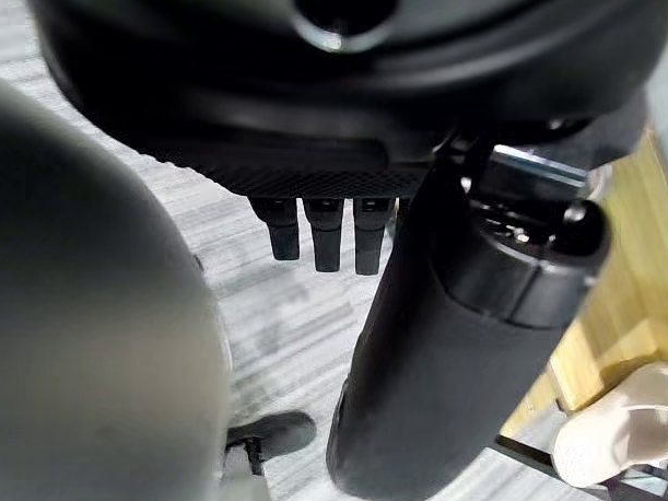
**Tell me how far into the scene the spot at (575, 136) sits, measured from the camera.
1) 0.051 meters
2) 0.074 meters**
1) 0.051 meters

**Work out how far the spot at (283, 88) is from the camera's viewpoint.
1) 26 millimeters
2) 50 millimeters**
2) 50 millimeters

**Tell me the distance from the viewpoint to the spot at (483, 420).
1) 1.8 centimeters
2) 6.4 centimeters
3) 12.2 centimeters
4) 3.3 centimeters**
2) 6.4 centimeters

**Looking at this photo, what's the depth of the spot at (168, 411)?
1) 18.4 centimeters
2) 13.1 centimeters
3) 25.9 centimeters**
2) 13.1 centimeters

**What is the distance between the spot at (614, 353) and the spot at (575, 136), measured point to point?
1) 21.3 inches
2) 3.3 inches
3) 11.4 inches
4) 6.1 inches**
1) 21.3 inches

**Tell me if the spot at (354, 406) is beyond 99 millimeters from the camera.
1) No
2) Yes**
1) No

